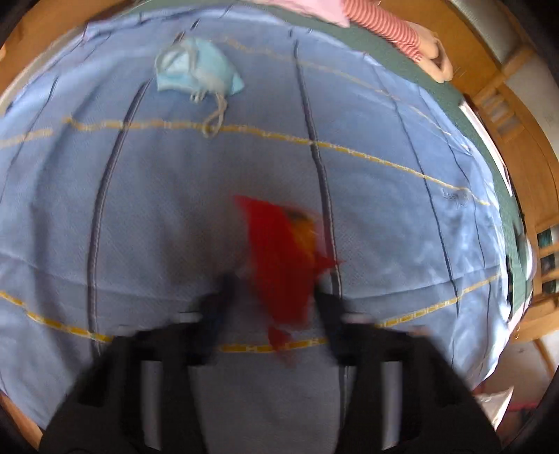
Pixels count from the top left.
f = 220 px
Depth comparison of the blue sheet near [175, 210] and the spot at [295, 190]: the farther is the spot at [295, 190].
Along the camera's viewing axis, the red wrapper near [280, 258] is 0.130 metres out.
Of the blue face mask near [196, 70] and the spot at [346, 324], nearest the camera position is the spot at [346, 324].
